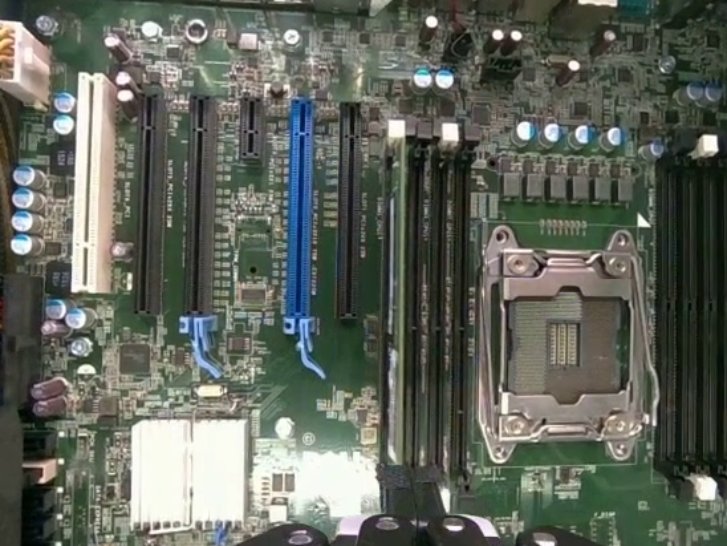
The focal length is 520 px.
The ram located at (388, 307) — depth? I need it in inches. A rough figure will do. 9 inches
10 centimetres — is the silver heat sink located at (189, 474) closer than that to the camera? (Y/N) N
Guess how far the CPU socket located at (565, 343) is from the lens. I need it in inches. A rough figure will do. 9 inches
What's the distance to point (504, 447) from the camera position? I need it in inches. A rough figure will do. 9 inches
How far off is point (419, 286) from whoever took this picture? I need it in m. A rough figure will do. 0.22 metres
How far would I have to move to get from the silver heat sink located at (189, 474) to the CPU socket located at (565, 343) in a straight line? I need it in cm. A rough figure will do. 17 centimetres
